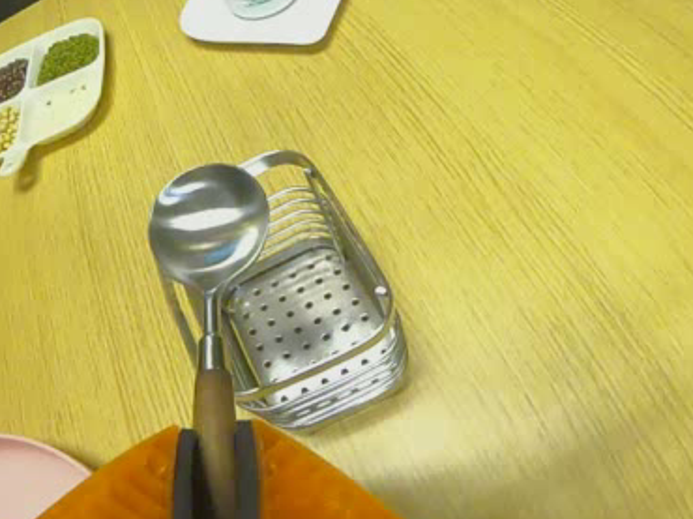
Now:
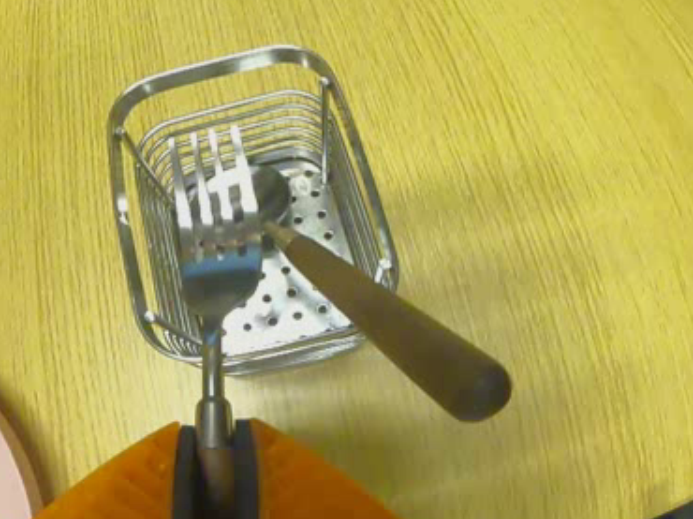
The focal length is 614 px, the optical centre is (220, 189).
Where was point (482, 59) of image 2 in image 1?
[454, 127]
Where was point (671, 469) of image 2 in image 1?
out of view
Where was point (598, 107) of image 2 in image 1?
[566, 137]
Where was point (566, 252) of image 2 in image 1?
[570, 266]
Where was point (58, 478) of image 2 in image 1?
out of view
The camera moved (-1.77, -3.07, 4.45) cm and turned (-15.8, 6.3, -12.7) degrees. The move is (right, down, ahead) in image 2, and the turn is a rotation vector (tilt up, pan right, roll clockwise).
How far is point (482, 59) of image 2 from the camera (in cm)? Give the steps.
Match in image 1: (454, 127)
Lens distortion: too large to triangulate
Estimated depth ≈ 28.9 cm
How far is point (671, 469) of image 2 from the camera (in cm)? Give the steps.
Match in image 1: out of view, so can't triangulate
Estimated depth ≈ 17.6 cm
